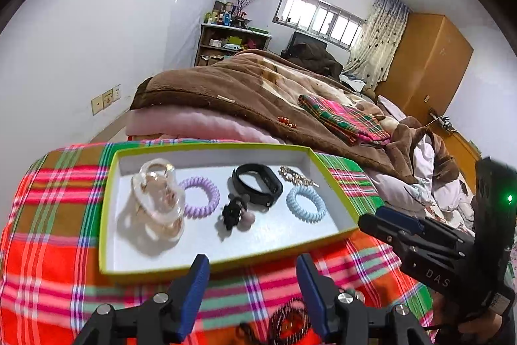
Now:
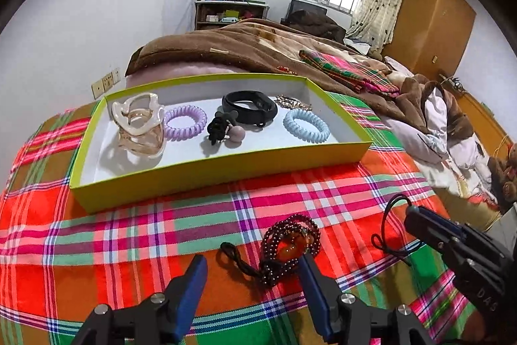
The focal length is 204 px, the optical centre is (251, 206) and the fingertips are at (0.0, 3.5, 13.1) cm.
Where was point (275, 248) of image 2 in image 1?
[280, 326]
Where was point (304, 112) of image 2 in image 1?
[305, 188]
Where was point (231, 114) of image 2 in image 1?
[243, 198]
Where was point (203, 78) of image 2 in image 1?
[214, 146]
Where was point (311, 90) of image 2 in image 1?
[312, 161]
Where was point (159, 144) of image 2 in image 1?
[178, 225]
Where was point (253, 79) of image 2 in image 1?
[260, 149]
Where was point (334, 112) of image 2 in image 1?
[331, 188]
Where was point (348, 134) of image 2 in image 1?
[343, 214]
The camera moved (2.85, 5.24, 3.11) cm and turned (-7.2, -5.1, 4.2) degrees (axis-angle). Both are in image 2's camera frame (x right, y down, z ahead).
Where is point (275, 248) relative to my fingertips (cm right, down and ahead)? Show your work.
Match in image 1: (280, 326)
Lens distortion: too large to triangulate
Depth ≈ 13.1 cm
Right of the camera = (x - centre x) * depth / focal length = (275 - 251) * 13.1 / 204 = 1.5 cm
Down from the camera = (y - centre y) * depth / focal length = (248 - 206) * 13.1 / 204 = 2.7 cm
From the fingertips = (right, down, depth) - fingertips = (1.5, 2.7, 13.1) - (0.0, 3.5, 13.1) = (1.5, -0.8, 0.0) cm
Would the fingertips close on that exact spot? yes
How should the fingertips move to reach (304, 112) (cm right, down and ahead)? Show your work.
Match in image 1: (305, 188)
Lens distortion: too large to triangulate
Depth ≈ 22.6 cm
Right of the camera ≈ 6.5 cm
Down from the camera ≈ -11.5 cm
From the fingertips = (right, down, depth) - fingertips = (6.5, -11.5, 22.6) - (0.0, 3.5, 13.1) = (6.5, -15.0, 9.5) cm
Would the fingertips close on that exact spot? no
